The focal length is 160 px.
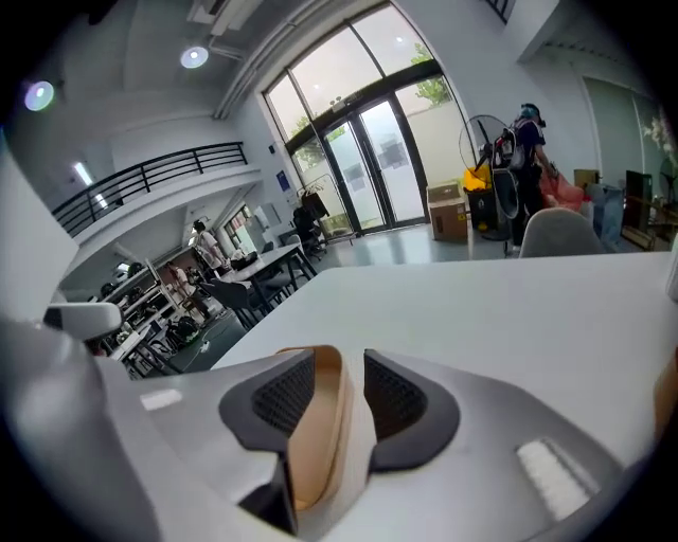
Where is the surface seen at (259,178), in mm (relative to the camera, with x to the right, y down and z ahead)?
(-2101, -2462, 3658)

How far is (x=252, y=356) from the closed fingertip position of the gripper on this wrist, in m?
0.29

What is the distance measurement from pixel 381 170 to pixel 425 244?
1641mm

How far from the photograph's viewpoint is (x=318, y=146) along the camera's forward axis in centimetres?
291.5

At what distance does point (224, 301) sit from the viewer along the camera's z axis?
1447mm

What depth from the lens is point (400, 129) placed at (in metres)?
2.09

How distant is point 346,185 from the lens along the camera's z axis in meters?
3.15

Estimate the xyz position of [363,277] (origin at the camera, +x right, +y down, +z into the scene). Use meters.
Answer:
(0.067, 0.019, 0.412)

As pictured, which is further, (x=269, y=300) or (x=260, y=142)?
(x=260, y=142)

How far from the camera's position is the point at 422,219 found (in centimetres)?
279.3

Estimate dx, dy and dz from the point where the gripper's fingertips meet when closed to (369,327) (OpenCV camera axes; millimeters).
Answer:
(60, 45, 156)

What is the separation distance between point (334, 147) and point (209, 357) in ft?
13.50

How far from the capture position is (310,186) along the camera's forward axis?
334.1 cm

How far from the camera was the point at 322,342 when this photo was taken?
27.2 centimetres

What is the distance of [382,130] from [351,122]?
637mm

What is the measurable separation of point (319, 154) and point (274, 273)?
9.165 feet

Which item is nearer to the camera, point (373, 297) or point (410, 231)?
point (373, 297)

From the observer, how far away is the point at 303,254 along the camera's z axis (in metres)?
1.47

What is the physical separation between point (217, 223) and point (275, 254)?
5.93 metres

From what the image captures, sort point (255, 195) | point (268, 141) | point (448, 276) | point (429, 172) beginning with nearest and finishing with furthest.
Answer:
1. point (448, 276)
2. point (429, 172)
3. point (268, 141)
4. point (255, 195)

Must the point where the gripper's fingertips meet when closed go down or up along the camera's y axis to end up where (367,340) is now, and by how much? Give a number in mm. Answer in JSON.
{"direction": "down", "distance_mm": 58}

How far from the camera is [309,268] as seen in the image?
4.959ft

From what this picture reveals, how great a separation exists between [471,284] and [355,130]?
344.4 cm

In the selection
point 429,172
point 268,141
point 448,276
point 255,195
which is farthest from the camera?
point 255,195

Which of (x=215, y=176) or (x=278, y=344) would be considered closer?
(x=278, y=344)

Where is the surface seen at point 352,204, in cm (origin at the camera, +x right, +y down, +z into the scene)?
(30.8, -144.4, 333.9)

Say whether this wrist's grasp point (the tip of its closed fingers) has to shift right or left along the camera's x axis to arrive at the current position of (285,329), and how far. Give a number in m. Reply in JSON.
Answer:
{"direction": "left", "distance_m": 0.111}
